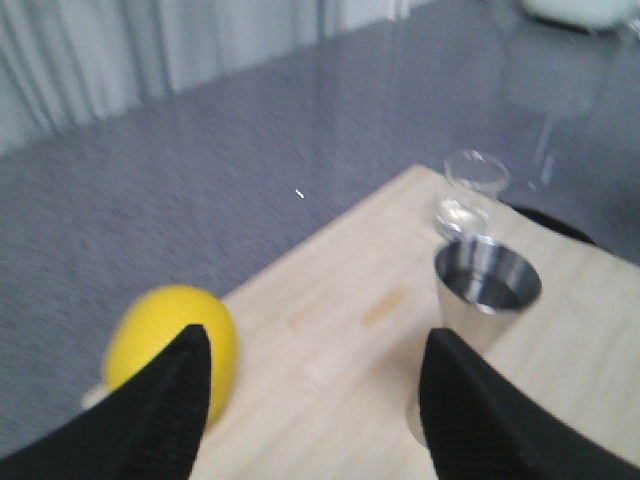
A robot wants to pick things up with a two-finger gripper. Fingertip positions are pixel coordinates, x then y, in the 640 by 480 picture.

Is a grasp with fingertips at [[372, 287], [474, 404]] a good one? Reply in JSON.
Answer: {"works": false, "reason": "slips"}

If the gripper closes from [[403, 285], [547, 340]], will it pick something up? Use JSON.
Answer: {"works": true}

